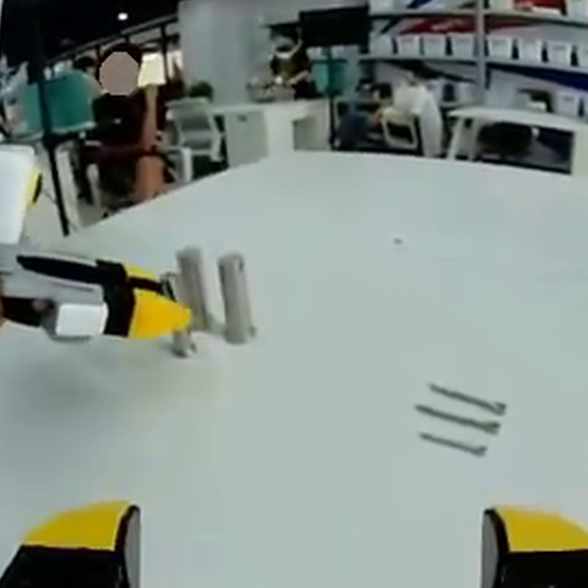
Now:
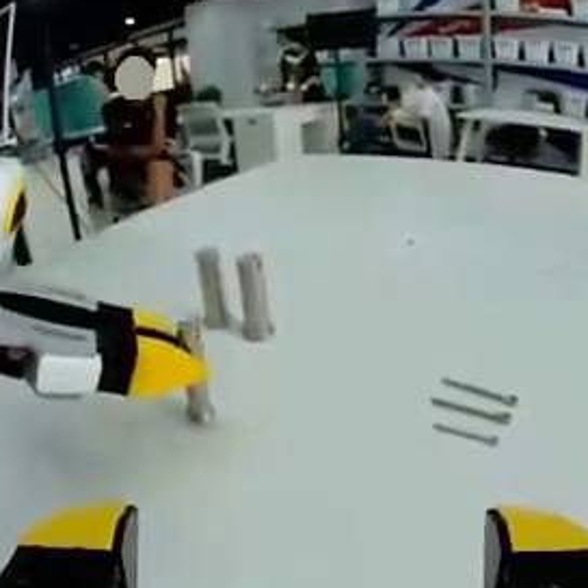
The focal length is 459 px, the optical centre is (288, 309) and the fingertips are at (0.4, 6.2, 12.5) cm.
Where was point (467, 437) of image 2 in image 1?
[454, 447]
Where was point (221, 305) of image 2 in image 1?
[203, 307]
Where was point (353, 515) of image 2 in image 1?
[335, 527]
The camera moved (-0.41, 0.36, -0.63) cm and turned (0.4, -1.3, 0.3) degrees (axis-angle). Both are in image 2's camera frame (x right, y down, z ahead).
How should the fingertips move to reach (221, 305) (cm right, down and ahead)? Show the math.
In image 1: (203, 307)
Lens distortion: small
Corrected for the turn = (203, 307) rotated by (-0.4, 1.3, -0.3) degrees = (214, 311)
Parallax in x = 214 - 221 = -7 px, too small to triangulate
Depth ≈ 37.3 cm
Right of the camera = (x - centre x) × depth / focal length = (221 - 288) × 37.3 / 459 = -5.4 cm
Down from the camera = (y - centre y) × depth / focal length = (305 - 309) × 37.3 / 459 = -0.3 cm
From the fingertips = (right, down, depth) - fingertips = (-5.4, -0.3, 37.3) - (0.4, 6.2, 12.5) = (-5.8, -6.5, 24.8) cm
Between the fingers? no
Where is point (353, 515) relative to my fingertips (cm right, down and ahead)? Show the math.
In image 1: (335, 527)
Lens distortion: too large to triangulate
Depth ≈ 20.3 cm
Right of the camera ≈ 3.1 cm
Down from the camera ≈ 9.9 cm
From the fingertips = (right, down, depth) - fingertips = (3.1, 9.9, 20.3) - (0.4, 6.2, 12.5) = (2.7, 3.7, 7.8) cm
Between the fingers? no
